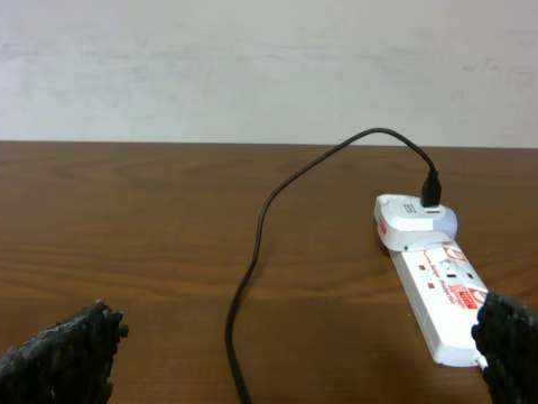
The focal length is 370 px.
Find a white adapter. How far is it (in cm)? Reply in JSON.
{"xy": [444, 287], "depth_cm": 29.6}
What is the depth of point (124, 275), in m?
0.342
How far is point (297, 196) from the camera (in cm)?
46.6
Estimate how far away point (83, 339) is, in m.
0.080
